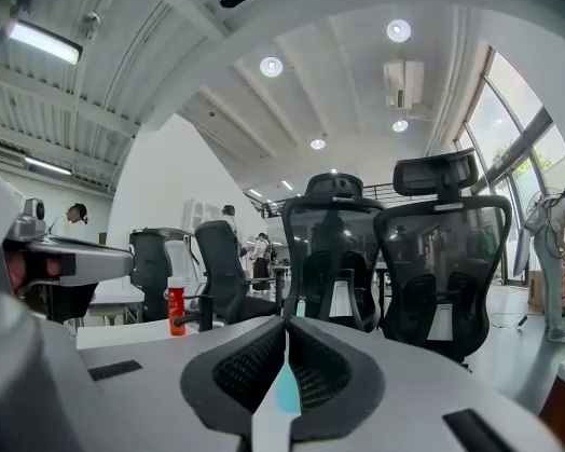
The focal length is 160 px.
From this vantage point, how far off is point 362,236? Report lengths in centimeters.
71.3 cm
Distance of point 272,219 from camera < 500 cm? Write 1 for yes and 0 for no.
0
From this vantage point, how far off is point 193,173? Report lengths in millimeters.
3167 mm
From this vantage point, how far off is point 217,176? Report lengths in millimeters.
3847 mm
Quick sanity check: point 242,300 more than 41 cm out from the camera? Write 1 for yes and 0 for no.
1
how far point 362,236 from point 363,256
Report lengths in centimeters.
9.6 cm
